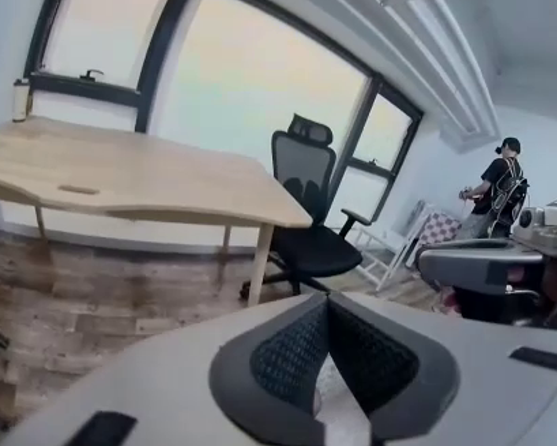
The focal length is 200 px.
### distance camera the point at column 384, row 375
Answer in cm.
6.8 cm

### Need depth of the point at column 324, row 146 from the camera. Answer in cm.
134.9 cm

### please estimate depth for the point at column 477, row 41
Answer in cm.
109.5 cm

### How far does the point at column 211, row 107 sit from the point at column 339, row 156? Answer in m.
1.171 m

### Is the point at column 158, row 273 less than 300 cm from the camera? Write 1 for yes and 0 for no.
1

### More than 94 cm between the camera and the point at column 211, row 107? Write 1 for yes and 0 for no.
1

